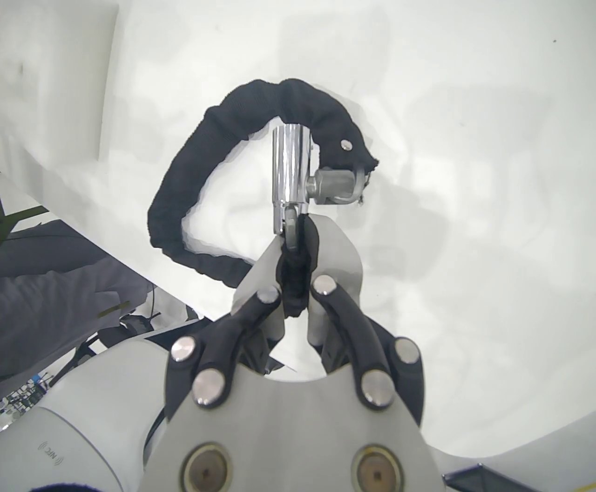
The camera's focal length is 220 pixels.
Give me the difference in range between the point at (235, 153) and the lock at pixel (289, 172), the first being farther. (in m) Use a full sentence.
Along the optical axis, the point at (235, 153) lies beyond the lock at pixel (289, 172) by 0.082 meters.
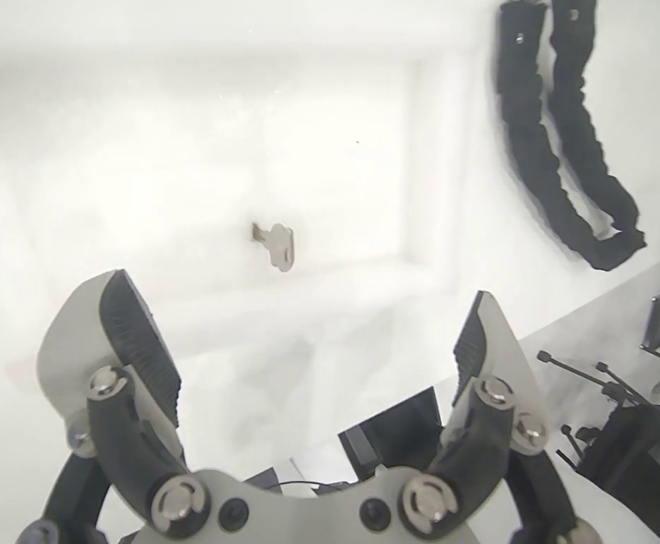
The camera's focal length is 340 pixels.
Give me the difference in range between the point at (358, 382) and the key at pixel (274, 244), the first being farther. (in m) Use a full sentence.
Along the optical axis, the point at (358, 382) lies beyond the key at pixel (274, 244) by 0.096 meters.
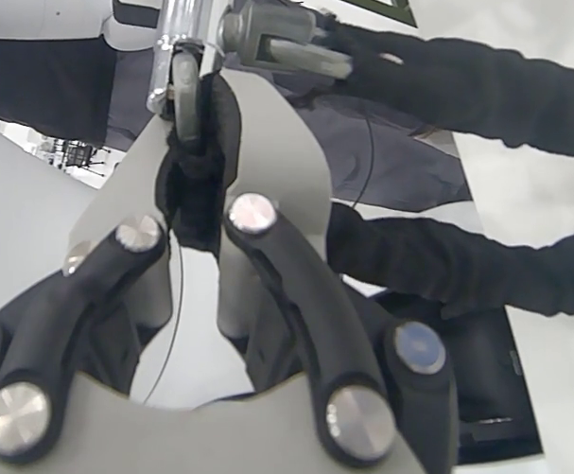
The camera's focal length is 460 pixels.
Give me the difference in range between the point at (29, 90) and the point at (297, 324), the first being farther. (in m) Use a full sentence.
Along the optical axis, the point at (29, 90) lies beyond the point at (297, 324) by 0.580 meters.
